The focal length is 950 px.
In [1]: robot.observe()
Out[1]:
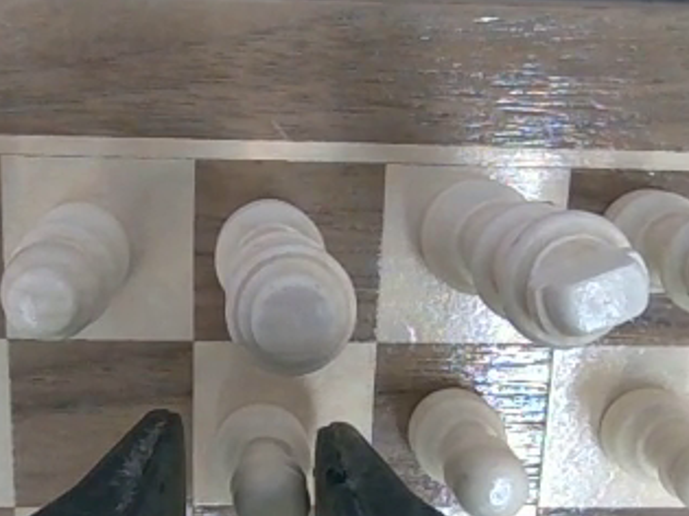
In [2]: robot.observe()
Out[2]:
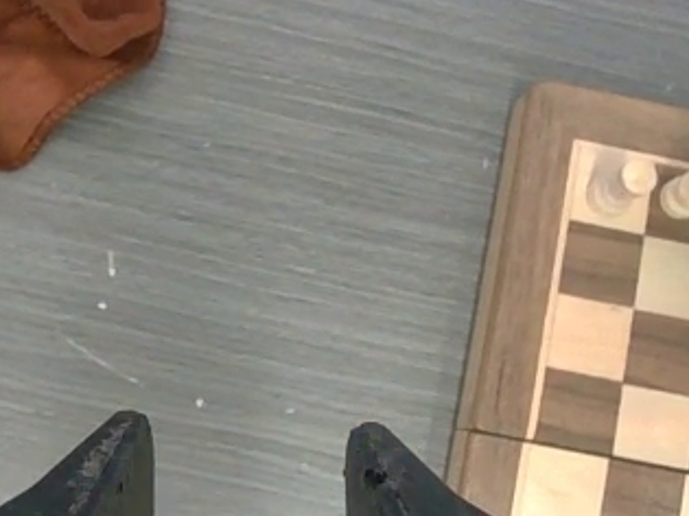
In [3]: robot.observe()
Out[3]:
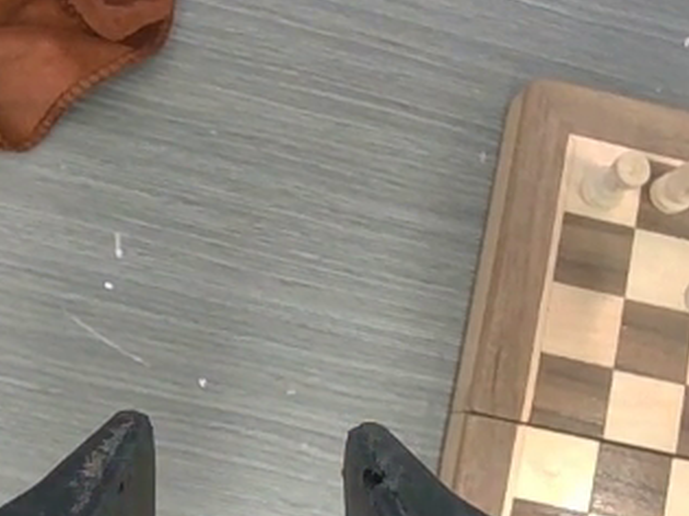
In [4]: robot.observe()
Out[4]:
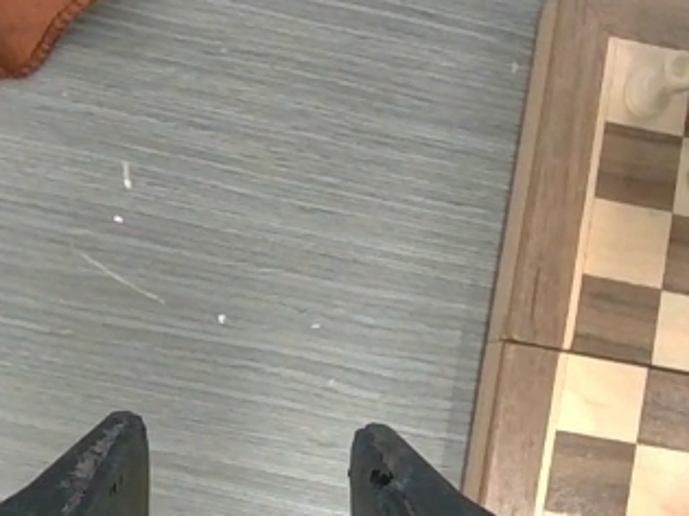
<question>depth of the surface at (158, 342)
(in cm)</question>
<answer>Looks like 36.2 cm.</answer>
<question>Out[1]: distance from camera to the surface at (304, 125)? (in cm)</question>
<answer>That's 15.2 cm.</answer>
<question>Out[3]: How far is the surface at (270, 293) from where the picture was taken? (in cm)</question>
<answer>Depth: 39.8 cm.</answer>
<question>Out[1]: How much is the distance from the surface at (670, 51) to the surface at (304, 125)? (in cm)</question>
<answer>approx 6.0 cm</answer>
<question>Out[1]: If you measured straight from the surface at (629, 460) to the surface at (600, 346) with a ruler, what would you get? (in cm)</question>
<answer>It comes to 2.0 cm.</answer>
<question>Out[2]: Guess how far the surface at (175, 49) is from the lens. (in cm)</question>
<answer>40.4 cm, roughly.</answer>
